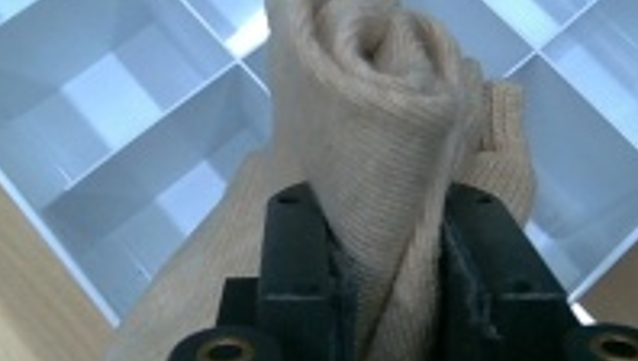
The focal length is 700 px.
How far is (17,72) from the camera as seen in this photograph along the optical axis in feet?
0.84

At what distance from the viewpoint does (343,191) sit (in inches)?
3.47

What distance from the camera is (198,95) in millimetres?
229

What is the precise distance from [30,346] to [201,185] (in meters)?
0.09

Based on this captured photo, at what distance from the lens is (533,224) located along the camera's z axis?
27.4 centimetres

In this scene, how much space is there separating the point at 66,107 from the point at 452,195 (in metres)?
0.22

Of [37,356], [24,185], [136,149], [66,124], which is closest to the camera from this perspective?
[24,185]

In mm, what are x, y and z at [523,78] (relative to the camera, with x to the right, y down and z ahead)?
(72, -35, 245)

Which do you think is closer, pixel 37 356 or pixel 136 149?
pixel 136 149

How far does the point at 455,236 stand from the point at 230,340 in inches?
1.26

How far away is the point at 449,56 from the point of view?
95 mm

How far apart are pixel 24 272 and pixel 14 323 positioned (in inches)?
0.76

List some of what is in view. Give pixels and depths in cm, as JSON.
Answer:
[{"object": "rolled beige sock", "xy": [378, 107], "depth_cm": 8.3}]

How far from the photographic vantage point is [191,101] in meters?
0.23

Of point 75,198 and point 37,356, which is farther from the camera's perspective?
point 37,356

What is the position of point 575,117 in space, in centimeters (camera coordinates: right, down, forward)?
(8.9, -2.2, 24.3)

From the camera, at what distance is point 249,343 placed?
0.07 meters

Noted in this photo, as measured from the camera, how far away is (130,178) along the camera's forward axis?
24.1 cm
